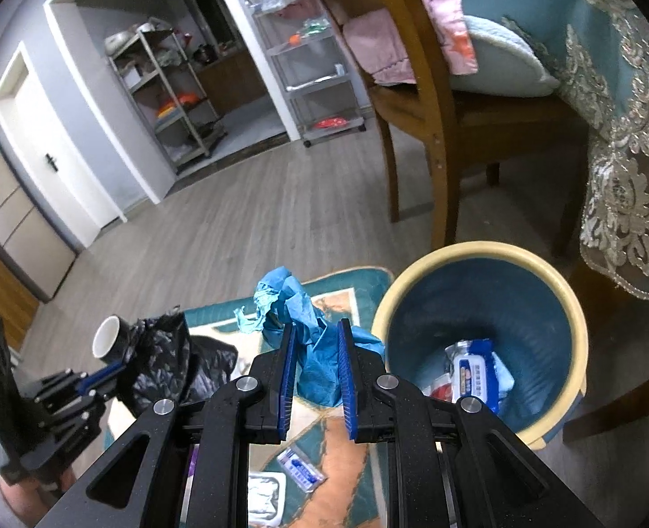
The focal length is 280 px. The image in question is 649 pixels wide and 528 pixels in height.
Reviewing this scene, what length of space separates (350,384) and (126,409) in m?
0.511

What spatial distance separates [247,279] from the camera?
838 millimetres

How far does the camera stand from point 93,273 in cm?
145.2

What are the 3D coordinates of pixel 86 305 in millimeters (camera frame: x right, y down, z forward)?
(-1443, 252, 1189)

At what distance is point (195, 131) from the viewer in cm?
175.7

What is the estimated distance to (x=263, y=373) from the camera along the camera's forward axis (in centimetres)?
8.4

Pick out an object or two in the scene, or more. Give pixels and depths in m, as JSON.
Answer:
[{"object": "crumpled blue paper wad", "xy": [300, 321], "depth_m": 0.117}, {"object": "bin", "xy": [540, 280], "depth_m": 0.268}, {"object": "foil tray", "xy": [264, 495], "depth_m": 0.225}, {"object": "wipes packet", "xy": [474, 374], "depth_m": 0.398}, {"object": "small sachet", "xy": [302, 468], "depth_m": 0.234}]

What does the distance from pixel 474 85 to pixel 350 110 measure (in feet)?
4.159

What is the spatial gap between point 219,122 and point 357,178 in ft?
6.347

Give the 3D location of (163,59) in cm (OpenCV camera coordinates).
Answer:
(-122.6, -157.5, 138.9)

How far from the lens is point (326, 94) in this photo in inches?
51.55

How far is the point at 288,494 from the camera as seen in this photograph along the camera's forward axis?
221 mm

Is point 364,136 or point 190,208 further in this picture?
point 190,208

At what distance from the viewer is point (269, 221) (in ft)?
3.317

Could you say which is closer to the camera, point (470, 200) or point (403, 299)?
point (403, 299)

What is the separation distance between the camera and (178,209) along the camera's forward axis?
1.459 metres

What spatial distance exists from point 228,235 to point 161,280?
14.14 inches

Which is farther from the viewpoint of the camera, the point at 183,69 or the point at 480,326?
the point at 183,69
